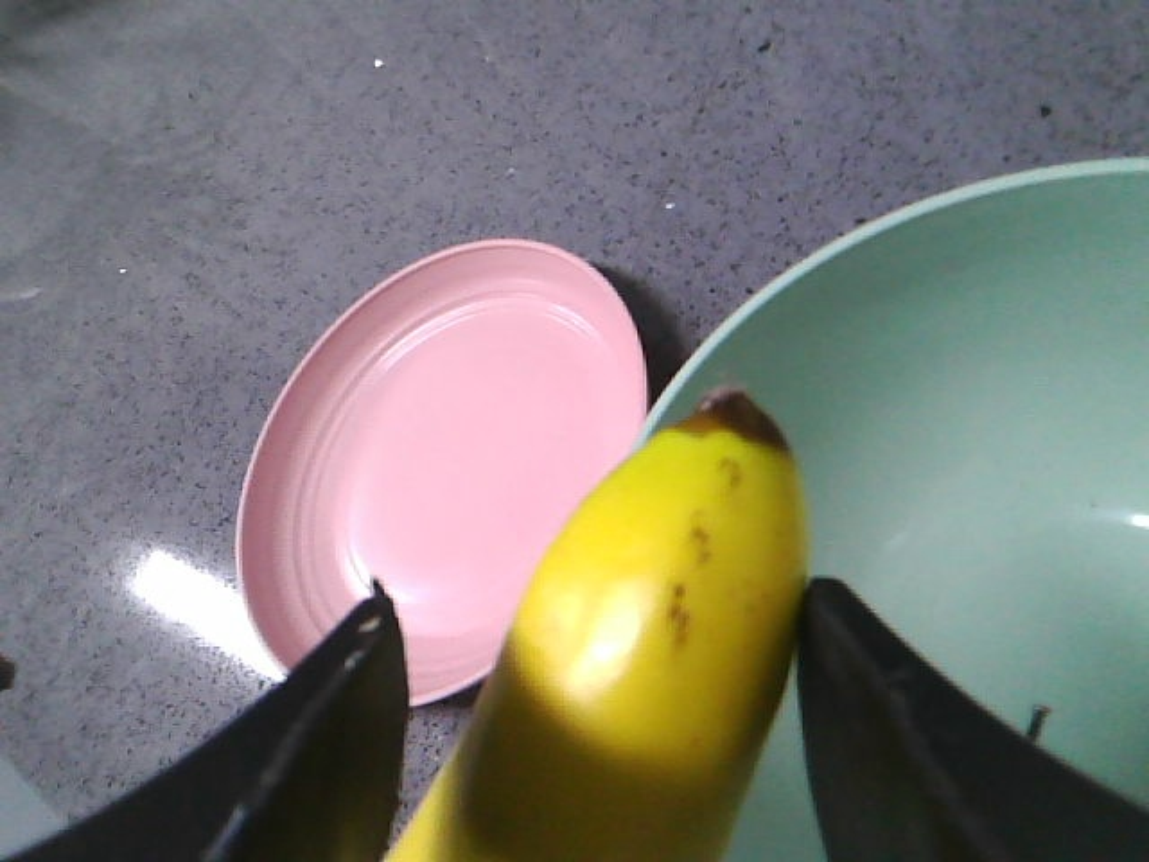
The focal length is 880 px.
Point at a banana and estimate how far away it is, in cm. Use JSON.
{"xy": [613, 740], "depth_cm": 9.6}
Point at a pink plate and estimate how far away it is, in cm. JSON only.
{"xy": [453, 417], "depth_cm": 38.0}
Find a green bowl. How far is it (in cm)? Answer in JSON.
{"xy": [947, 363], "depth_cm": 22.6}
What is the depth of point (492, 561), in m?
0.338
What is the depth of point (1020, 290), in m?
0.211
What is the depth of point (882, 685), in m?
0.086
